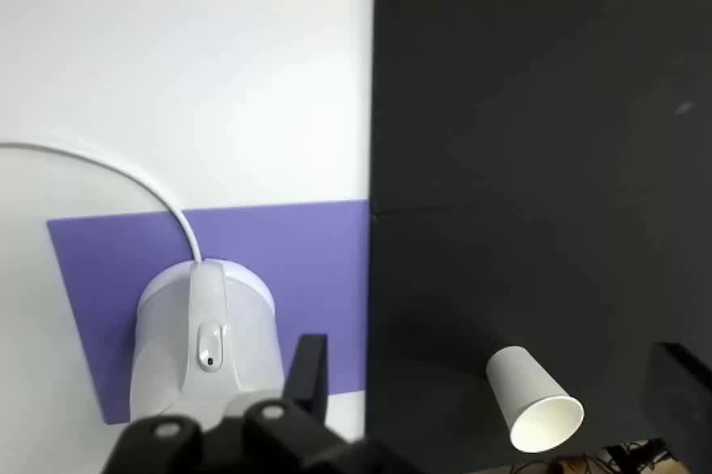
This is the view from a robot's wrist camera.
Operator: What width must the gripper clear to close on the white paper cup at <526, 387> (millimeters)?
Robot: Just about 75 millimeters.
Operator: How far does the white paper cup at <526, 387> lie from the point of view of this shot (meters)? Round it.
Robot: Maybe 0.67 meters.
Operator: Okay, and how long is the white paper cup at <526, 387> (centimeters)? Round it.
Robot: I'd put the white paper cup at <526, 387> at 13 centimeters.
